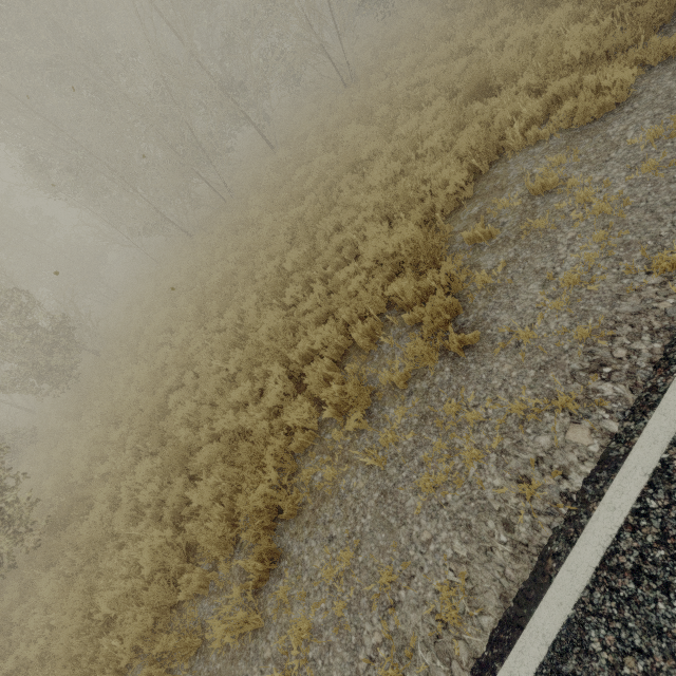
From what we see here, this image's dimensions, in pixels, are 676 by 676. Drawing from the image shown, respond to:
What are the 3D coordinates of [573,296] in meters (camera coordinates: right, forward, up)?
(2.67, 3.84, 0.47)

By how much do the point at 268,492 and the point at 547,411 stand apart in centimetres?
341

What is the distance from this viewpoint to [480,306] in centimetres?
455

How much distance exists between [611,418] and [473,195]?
455cm

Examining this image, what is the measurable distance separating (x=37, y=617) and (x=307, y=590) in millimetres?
7143

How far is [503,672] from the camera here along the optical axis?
244 cm

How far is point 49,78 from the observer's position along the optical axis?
52.0ft

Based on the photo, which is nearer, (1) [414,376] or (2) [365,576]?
(2) [365,576]

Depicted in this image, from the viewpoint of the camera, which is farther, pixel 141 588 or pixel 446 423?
pixel 141 588

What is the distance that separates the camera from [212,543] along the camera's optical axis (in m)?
4.96

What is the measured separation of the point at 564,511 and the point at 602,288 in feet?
7.81

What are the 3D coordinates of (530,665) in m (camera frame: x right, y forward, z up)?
(1.35, 2.36, -2.29)

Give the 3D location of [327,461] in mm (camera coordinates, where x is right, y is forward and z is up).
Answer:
(-139, 4688, -1707)

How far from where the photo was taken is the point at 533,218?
4.84 metres

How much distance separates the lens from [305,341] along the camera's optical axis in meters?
6.52

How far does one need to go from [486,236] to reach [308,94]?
22007 mm

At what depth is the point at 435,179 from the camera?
7.21 m

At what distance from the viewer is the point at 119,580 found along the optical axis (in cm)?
579

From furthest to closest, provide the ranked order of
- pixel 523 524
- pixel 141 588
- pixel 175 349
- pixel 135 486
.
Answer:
pixel 175 349, pixel 135 486, pixel 141 588, pixel 523 524

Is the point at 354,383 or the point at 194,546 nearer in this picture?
the point at 354,383

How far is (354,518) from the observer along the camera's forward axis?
13.0 feet

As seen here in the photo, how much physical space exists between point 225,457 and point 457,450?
393cm

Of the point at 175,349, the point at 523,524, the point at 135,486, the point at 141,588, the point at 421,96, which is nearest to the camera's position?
the point at 523,524
